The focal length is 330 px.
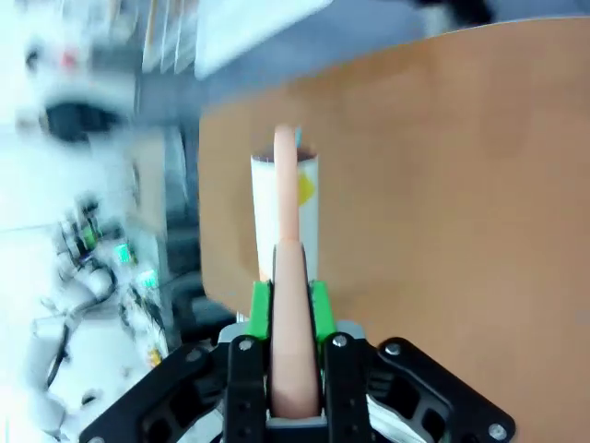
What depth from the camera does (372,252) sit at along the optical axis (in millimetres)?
520

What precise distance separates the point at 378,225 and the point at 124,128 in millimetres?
2602

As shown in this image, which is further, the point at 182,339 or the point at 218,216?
the point at 182,339

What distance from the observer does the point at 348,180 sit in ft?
1.796

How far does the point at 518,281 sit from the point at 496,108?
215 mm

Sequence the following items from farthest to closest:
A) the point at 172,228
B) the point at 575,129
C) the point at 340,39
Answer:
the point at 172,228 → the point at 340,39 → the point at 575,129

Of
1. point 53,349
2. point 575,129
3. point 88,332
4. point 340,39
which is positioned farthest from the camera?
point 88,332

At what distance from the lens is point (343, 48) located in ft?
5.003

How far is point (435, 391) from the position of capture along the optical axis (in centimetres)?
8.5

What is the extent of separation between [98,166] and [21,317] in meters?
1.656

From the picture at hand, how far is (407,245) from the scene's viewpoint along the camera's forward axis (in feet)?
1.544

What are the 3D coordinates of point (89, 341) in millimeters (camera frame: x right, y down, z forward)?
(-1985, 1086, 2683)

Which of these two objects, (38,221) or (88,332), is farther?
(88,332)

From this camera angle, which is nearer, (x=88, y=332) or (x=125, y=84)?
(x=88, y=332)

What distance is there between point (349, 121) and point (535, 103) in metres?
0.301

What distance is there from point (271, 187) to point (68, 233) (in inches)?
32.72

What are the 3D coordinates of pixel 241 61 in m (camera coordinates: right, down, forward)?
(-0.403, -1.260, 2.295)

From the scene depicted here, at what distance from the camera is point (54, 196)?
2463 mm

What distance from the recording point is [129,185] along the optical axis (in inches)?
84.16

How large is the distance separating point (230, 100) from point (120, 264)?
2.247 meters

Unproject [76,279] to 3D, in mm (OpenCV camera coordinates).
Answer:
(-637, 148, 826)

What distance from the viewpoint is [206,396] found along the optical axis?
10.3cm

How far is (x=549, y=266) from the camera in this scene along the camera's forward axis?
31.2 cm
